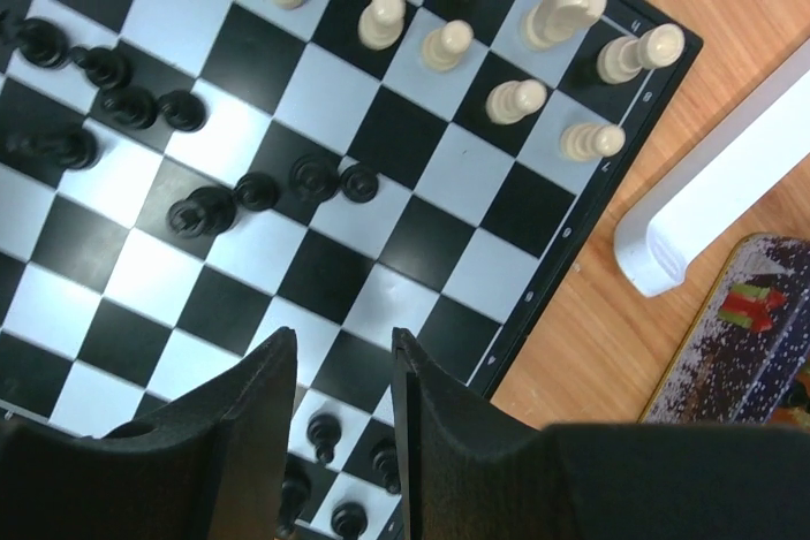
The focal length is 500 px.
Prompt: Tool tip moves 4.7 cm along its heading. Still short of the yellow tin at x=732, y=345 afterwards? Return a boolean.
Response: false

